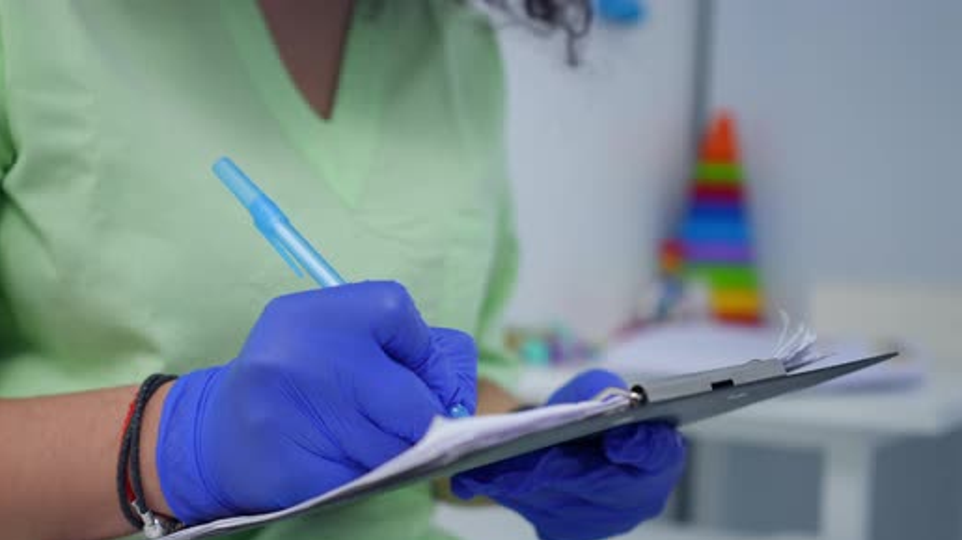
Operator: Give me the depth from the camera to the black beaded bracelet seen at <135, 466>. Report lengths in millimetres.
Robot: About 574 millimeters.
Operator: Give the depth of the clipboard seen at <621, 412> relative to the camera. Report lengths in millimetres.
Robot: Close to 542 millimeters.
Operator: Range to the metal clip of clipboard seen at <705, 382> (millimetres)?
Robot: I'd say 574 millimeters.
